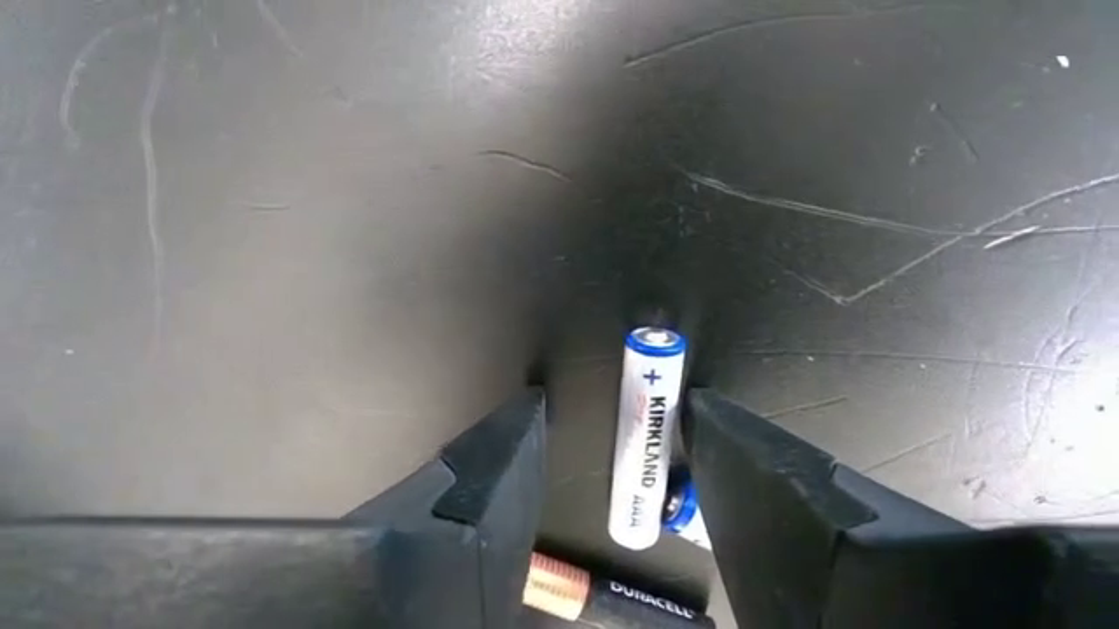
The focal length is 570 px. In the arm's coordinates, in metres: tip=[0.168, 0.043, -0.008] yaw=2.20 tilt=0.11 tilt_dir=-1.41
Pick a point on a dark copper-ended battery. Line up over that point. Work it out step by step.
Dark copper-ended battery: pixel (616, 593)
Going straight down, the gripper lands at: (617, 419)
Error right in the picture ≈ 0.001 m
Error up in the picture ≈ -0.040 m
Picture right, in the arm's axes = (cos(yaw), sin(yaw)) = (cos(2.20), sin(2.20)) = (-0.589, 0.808)
Picture up, in the arm's axes = (-sin(yaw), cos(yaw)) = (-0.808, -0.589)
Move = error right * picture right + error up * picture up = 0.001 * (-0.589, 0.808) + (-0.040) * (-0.808, -0.589) = (0.032, 0.024) m
New position = tip + move = (0.168, 0.043) + (0.032, 0.024) = (0.200, 0.067) m
Distance to move = sqrt(0.032^2 + 0.024^2) = 0.040 m
Lined up before the move (within 0.02 m)? 0.040 >= 0.02, so no
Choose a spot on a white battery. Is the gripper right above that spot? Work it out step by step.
White battery: pixel (651, 435)
Going straight down, the gripper lands at: (617, 419)
Error right in the picture ≈ 0.006 m
Error up in the picture ≈ 0.000 m
Picture right, in the arm's axes = (cos(yaw), sin(yaw)) = (cos(2.20), sin(2.20)) = (-0.589, 0.808)
Picture up, in the arm's axes = (-sin(yaw), cos(yaw)) = (-0.808, -0.589)
Move = error right * picture right + error up * picture up = 0.006 * (-0.589, 0.808) + 0.000 * (-0.808, -0.589) = (-0.004, 0.005) m
New position = tip + move = (0.168, 0.043) + (-0.004, 0.005) = (0.164, 0.048) m
Distance to move = sqrt((-0.004)^2 + 0.005^2) = 0.006 m
Lined up (within 0.02 m)? 0.006 < 0.02, so yes
